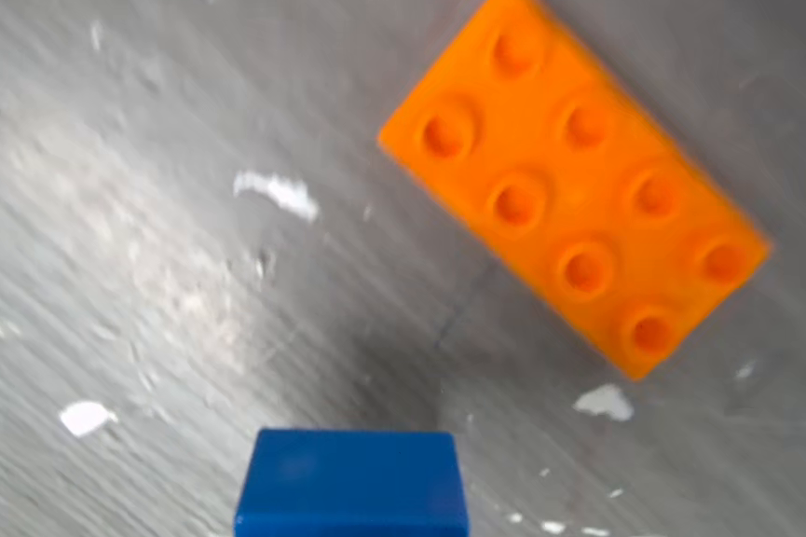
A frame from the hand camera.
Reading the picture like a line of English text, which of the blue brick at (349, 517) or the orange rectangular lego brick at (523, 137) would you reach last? the orange rectangular lego brick
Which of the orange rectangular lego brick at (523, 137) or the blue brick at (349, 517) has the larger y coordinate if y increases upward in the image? the orange rectangular lego brick
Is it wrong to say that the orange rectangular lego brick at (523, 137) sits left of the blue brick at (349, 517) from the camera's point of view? yes
